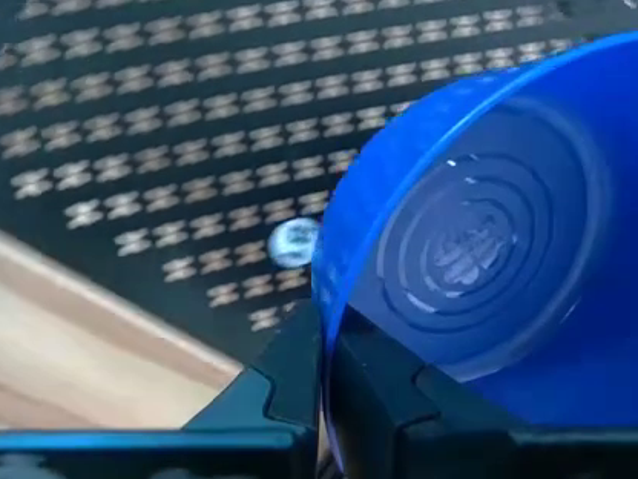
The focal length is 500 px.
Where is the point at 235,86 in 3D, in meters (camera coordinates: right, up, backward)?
(-0.024, 0.044, -0.144)

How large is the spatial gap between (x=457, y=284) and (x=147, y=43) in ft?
0.358

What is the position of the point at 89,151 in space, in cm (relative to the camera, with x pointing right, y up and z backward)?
(-6.5, 2.5, -13.7)

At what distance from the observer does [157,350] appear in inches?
12.17

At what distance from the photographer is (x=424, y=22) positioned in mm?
154

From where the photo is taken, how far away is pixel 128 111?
0.137 metres

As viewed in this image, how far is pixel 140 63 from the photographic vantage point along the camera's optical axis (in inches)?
5.33

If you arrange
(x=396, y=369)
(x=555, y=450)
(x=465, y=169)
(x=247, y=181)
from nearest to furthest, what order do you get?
(x=555, y=450) < (x=396, y=369) < (x=465, y=169) < (x=247, y=181)

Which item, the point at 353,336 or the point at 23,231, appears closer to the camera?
the point at 353,336

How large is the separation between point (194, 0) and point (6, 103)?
5.8 cm

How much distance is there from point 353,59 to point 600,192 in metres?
0.079

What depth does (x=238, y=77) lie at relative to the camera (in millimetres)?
144

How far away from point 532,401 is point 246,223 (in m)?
0.098

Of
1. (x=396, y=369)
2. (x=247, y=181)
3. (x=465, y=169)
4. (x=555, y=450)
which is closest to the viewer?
(x=555, y=450)

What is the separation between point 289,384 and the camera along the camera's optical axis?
0.224 feet

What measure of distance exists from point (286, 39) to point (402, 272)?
0.244ft

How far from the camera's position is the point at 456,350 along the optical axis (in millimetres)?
149

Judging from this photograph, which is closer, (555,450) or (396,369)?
(555,450)

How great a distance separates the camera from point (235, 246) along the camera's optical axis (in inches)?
6.10

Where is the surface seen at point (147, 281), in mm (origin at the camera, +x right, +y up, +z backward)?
(-53, -13, -150)

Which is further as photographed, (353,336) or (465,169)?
(465,169)

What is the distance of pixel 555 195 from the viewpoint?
14.1 cm

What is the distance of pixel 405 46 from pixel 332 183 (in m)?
0.047
